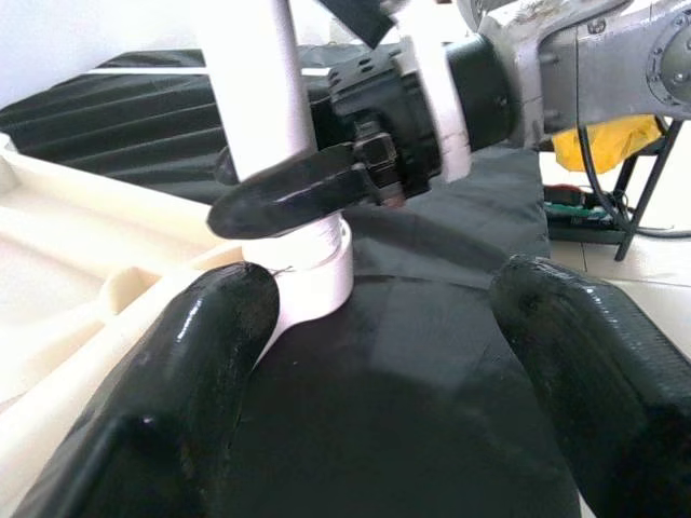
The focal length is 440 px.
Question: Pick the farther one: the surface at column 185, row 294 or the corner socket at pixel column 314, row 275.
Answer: the corner socket at pixel column 314, row 275

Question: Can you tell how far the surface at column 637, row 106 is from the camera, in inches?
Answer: 6.5 in

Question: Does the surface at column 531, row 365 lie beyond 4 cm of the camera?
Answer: yep

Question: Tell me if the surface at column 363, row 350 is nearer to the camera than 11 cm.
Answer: nope

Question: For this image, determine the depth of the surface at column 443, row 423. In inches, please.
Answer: 7.9 in

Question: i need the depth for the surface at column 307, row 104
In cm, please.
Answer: 18.0 cm

